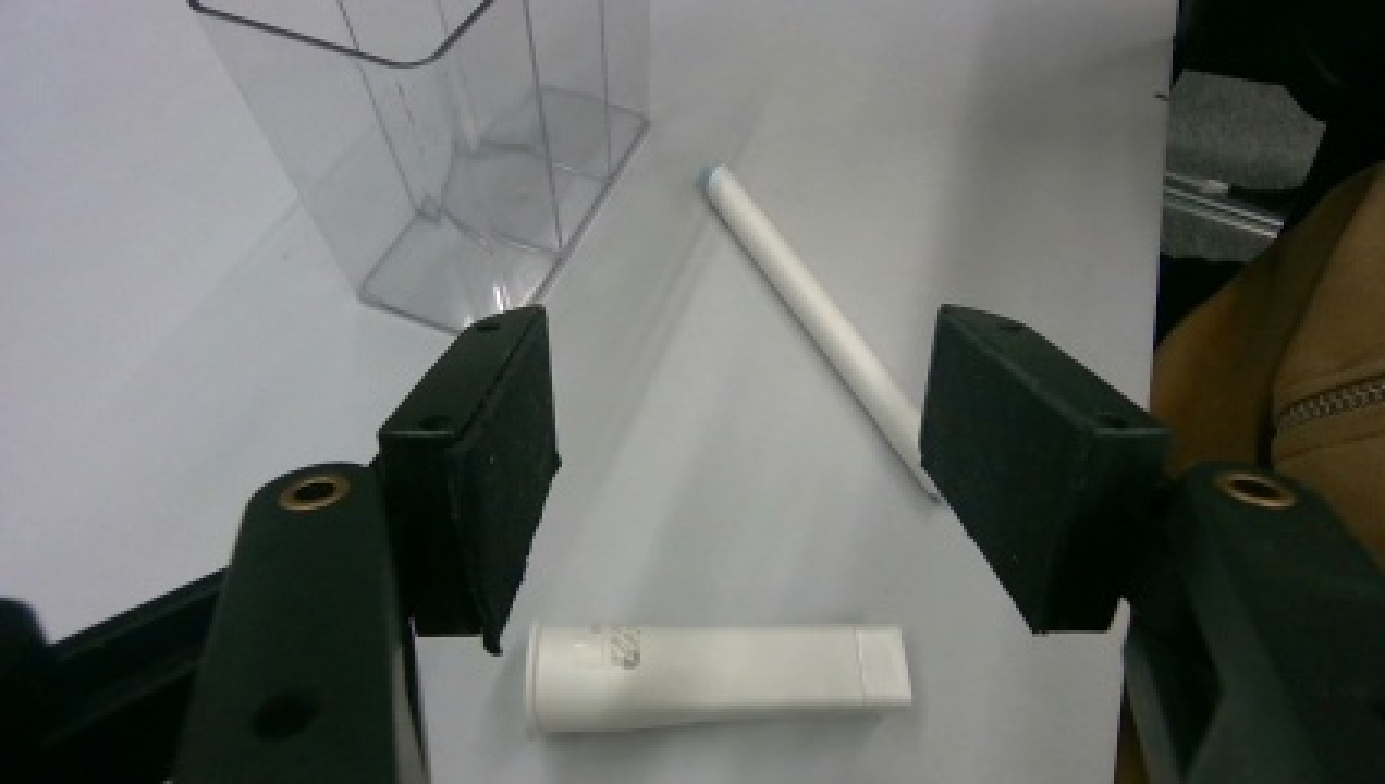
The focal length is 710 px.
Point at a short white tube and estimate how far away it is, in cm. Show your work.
Position in the image: (619, 677)
Edge pixels: (527, 677), (906, 677)
Size in the image = 906 - 527 = 379 px
Actual size ≈ 8.7 cm
Depth = focal length * actual size / size in the image = 710 * 8.7 / 379 = 16.3 cm
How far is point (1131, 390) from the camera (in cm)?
23.3
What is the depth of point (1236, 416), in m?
0.25
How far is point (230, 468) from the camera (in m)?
0.20
